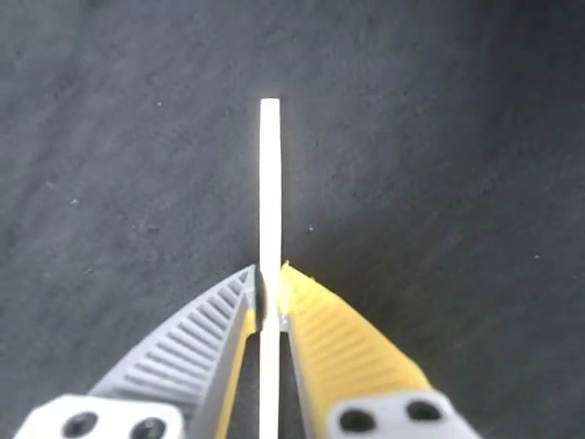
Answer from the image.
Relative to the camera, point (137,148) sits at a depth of 0.109 meters.
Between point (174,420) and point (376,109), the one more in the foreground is point (174,420).
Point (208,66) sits 0.103 meters from the camera.
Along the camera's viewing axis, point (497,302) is 0.125 meters out.
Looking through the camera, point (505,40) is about 0.105 meters away.
